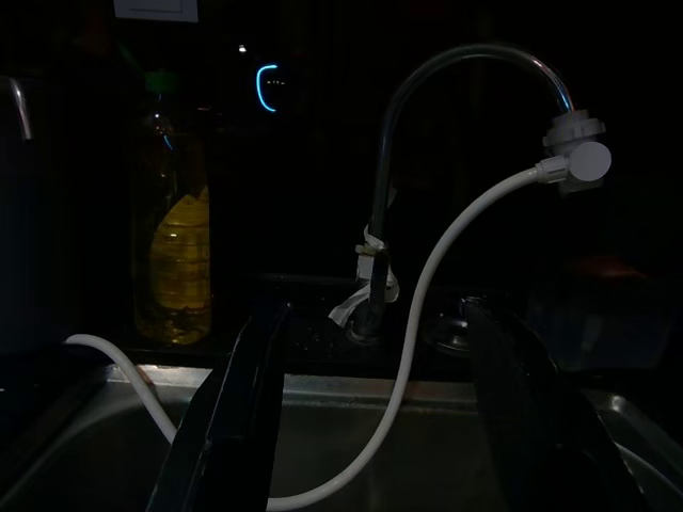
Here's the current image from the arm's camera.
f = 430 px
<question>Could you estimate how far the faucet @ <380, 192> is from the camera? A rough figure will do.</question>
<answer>42 cm.</answer>
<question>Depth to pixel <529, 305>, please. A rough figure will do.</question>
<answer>49 cm.</answer>
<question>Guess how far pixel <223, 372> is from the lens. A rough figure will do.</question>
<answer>8 cm.</answer>
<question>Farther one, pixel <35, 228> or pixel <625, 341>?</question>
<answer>Pixel <625, 341>.</answer>
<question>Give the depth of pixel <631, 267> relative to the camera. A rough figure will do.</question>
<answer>46 cm.</answer>
